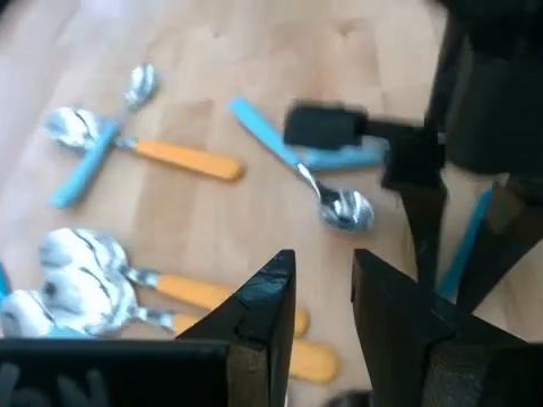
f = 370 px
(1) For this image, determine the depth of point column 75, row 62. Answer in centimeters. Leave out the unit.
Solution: 41.5
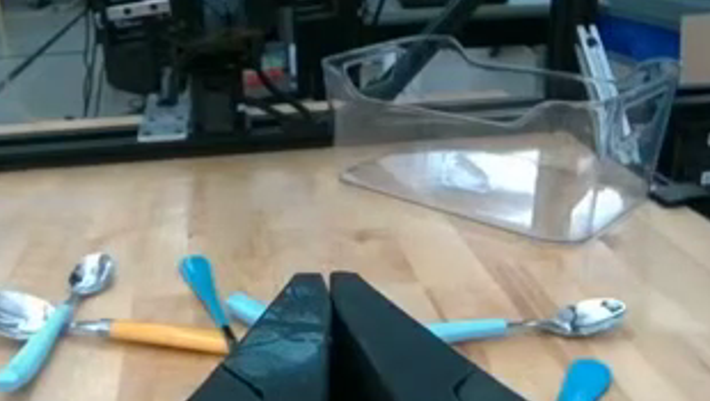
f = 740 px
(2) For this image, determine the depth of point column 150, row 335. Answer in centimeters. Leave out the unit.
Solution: 42.6
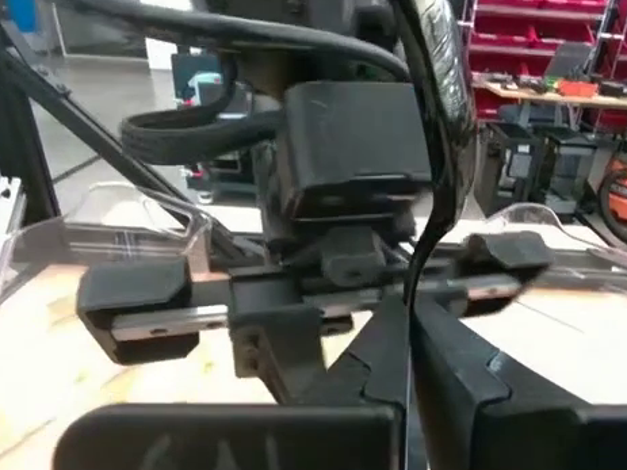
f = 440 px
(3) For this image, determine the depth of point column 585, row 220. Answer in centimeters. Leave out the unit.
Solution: 260.0
